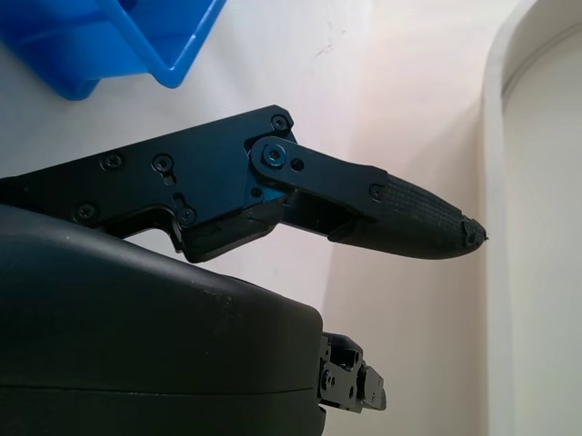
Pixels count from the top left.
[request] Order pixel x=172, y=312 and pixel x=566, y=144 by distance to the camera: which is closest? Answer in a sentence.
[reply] Comparing how far pixel x=172, y=312 and pixel x=566, y=144 are from the camera, the nearer is pixel x=172, y=312.
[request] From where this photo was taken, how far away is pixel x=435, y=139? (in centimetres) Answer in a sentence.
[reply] Looking through the camera, pixel x=435, y=139 is about 60cm away.
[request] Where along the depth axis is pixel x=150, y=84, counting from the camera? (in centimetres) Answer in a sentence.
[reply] As far as I can tell, pixel x=150, y=84 is 24cm from the camera.
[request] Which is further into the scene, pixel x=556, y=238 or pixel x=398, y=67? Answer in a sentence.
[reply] In this photo, of pixel x=556, y=238 and pixel x=398, y=67, the more distant one is pixel x=398, y=67.
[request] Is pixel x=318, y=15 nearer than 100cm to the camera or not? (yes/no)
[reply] Yes
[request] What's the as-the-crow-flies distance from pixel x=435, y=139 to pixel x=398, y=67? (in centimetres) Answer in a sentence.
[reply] The segment joining pixel x=435, y=139 and pixel x=398, y=67 has a length of 17cm.
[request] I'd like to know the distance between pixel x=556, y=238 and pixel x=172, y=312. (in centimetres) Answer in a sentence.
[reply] The distance from pixel x=556, y=238 to pixel x=172, y=312 is 59cm.
